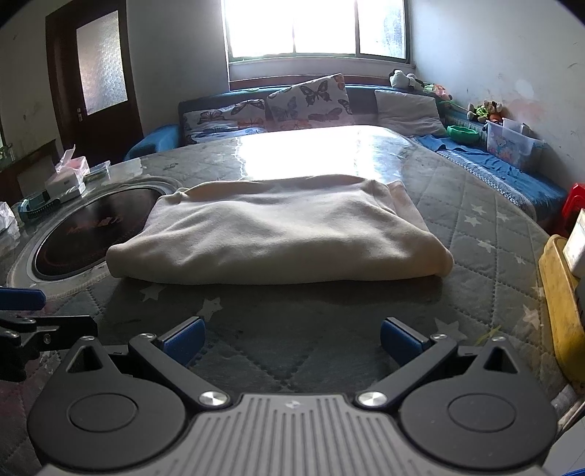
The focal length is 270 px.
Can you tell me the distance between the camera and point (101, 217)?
33.0cm

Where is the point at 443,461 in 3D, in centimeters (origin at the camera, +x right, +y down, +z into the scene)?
(2.8, 3.8, 3.3)

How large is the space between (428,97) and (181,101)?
2071 millimetres

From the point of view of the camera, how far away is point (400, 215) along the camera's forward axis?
232 mm

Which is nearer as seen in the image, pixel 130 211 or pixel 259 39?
pixel 130 211

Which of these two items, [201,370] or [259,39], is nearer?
[201,370]

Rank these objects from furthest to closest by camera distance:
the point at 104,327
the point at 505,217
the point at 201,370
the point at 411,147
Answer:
the point at 411,147, the point at 505,217, the point at 104,327, the point at 201,370

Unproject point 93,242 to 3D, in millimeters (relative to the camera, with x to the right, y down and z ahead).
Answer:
(-249, -14, 271)

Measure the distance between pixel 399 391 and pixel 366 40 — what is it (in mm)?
3386

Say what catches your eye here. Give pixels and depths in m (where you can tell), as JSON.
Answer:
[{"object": "yellow tray", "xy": [561, 311]}, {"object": "garment", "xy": [278, 238], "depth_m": 0.192}]

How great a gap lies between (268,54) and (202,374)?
3.005 m

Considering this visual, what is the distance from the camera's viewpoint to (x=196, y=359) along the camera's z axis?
0.148m

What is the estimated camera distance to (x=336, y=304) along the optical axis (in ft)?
0.585

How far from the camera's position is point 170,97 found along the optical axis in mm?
1741

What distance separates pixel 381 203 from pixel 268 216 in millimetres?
103

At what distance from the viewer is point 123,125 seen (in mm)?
1906

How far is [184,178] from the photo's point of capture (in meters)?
0.404

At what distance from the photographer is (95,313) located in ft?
0.578
